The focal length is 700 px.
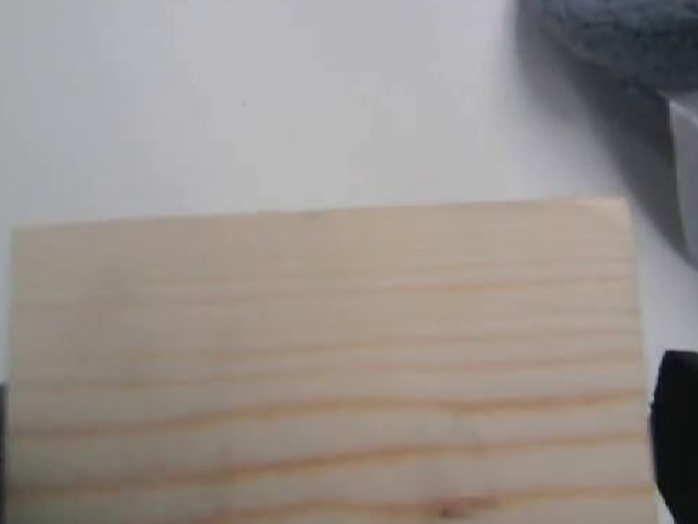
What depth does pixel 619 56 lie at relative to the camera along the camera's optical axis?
0.140 m

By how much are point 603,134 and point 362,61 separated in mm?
60

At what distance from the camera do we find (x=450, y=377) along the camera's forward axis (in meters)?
0.086

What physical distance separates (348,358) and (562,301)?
0.090 feet

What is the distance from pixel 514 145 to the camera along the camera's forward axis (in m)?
0.165

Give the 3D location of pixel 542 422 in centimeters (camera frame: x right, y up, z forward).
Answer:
(2.3, -1.9, 8.5)

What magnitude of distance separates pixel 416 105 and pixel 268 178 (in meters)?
0.040

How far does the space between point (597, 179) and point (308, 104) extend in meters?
0.072

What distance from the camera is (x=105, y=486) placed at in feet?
0.291

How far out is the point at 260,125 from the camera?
0.172 meters

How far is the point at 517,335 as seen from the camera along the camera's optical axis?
86 mm

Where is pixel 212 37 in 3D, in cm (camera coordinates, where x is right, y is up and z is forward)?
(-3.4, 5.6, 17.4)

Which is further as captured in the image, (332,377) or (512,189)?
(512,189)

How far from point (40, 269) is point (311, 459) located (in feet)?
0.139

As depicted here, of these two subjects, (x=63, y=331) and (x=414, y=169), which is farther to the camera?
(x=414, y=169)

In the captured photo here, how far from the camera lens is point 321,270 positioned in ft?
0.292

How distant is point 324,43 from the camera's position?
171 mm

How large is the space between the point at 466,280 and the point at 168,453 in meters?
0.043

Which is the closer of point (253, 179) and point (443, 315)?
point (443, 315)

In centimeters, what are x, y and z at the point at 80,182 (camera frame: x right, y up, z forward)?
(-6.7, 2.0, 17.7)

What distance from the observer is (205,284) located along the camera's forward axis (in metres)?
0.090
